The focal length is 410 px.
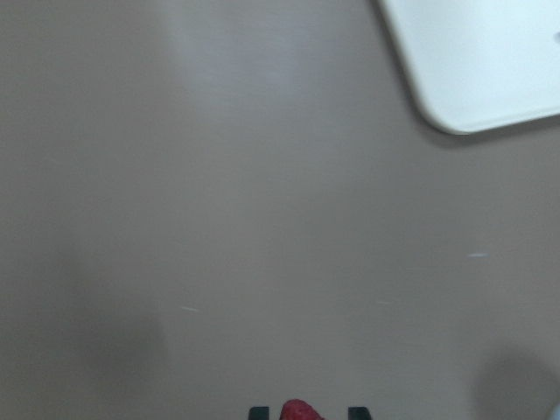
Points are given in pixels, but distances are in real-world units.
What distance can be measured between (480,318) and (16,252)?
29.8 centimetres

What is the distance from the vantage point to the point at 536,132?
1.055 ft

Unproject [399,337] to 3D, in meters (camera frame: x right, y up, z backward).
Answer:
(0.077, -0.081, -0.263)

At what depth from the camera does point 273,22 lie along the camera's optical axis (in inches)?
12.14

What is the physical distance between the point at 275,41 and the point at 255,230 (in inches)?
5.72

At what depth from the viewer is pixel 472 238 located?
11.32 inches

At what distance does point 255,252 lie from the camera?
0.861 ft

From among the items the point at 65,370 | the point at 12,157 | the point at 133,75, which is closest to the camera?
the point at 65,370

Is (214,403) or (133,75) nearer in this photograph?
(214,403)

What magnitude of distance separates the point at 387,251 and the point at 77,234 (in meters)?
0.199

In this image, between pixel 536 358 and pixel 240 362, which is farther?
pixel 536 358

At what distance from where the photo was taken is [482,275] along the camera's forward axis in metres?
0.282

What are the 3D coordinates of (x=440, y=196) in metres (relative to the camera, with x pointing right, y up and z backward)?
(0.115, 0.011, -0.291)

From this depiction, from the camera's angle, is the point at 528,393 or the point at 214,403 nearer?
the point at 214,403

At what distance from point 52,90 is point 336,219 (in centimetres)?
20.8

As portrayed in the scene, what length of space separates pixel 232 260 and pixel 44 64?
0.183m

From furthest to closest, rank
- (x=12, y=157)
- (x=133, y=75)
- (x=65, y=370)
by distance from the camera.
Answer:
(x=133, y=75), (x=12, y=157), (x=65, y=370)

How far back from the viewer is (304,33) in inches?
12.18

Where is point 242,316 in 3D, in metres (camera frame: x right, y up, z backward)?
(-0.023, -0.064, -0.251)

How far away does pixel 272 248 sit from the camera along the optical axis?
0.265 m

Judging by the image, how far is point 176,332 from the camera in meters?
0.243

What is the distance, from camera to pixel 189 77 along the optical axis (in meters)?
0.286

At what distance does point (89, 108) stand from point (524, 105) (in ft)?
1.071
